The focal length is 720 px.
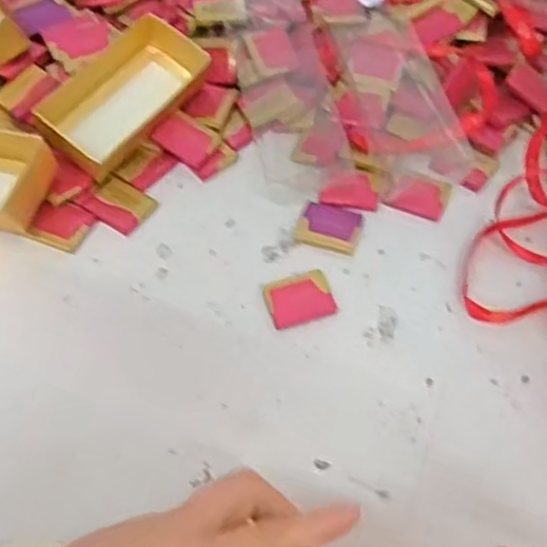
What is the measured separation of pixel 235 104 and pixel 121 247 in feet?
0.462

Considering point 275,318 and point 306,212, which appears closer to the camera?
point 275,318

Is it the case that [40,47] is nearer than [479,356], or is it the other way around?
[479,356]

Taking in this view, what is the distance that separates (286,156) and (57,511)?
0.273 meters

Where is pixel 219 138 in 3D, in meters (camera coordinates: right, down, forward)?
(-0.038, -0.095, 0.516)

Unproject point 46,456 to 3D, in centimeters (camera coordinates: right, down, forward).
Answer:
(-12.4, 10.1, 39.5)

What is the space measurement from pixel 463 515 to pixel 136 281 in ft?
0.781

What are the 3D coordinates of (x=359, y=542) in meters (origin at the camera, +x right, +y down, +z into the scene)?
(0.044, 0.136, 0.359)

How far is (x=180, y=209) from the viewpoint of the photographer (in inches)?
19.29

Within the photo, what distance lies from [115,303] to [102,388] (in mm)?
56

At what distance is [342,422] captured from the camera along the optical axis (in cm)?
40.3

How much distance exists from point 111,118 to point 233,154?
0.090 m

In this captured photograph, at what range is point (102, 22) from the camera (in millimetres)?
550

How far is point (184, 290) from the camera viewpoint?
45.4 centimetres

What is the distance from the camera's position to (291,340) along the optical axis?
0.432 meters

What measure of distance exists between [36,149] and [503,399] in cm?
32.2

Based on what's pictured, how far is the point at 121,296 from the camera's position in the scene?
1.480 ft

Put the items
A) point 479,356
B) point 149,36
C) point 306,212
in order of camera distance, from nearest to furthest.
point 479,356, point 306,212, point 149,36

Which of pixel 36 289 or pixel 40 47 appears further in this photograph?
pixel 40 47

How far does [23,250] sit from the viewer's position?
47.0 cm

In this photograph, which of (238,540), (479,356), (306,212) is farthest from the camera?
(306,212)

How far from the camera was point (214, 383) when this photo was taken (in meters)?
0.417

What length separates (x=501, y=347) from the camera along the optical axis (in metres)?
0.426
